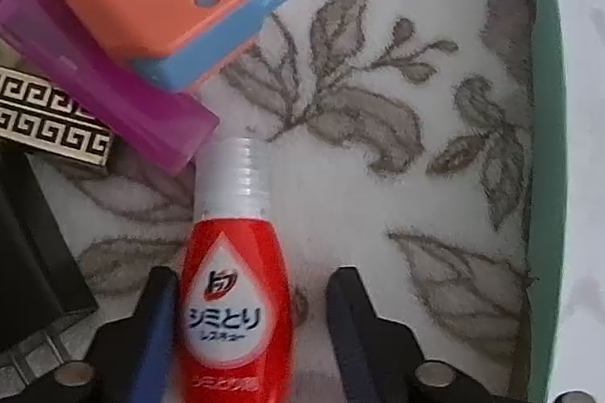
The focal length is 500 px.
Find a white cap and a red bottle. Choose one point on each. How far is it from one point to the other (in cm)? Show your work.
White cap: pixel (231, 169), depth ≈ 12.2 cm
Red bottle: pixel (236, 308), depth ≈ 10.8 cm
Difference across the image ≈ 3.1 cm
Depth difference = 12.2 - 10.8 = 1.4 cm
Straight-line distance = √(difference across the image² + depth difference²) = √(3.1² + 1.4²) = 3.4 cm
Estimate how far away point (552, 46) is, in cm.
11.6
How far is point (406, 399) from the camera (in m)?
0.070
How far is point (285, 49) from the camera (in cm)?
14.7
